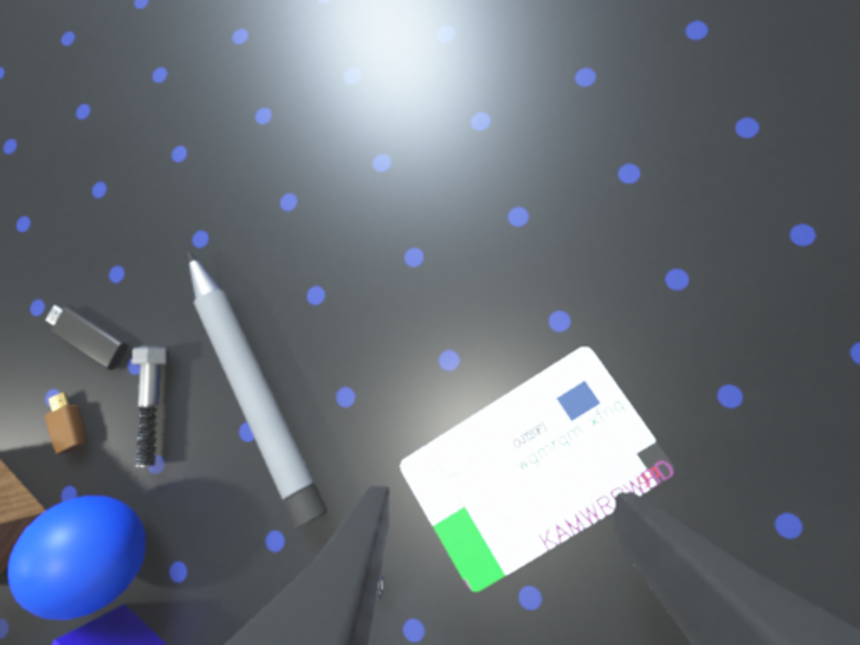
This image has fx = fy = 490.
tool-frame planar gripper move to the plug at (88, 336) ... left: 17.6 cm, up: 4.5 cm
tool tip to the bolt at (148, 400) along axis ... 6.3 cm
vertical fingertip jog to the marker at (256, 400) in wrist frame ... up: 2.2 cm
the ball at (76, 558) relative offset (hand frame) ... left: 14.5 cm, down: 2.8 cm, forward: 2.5 cm
end effector aim correction toward the plug at (66, 425) ... left: 18.0 cm, up: 0.7 cm
nearest to tool tip (the card at (534, 469) vs the point at (135, 459)) ... the card at (534, 469)
end effector aim correction toward the bolt at (148, 400) ... left: 14.0 cm, up: 2.0 cm
tool tip to the point at (498, 375) ... 5.7 cm
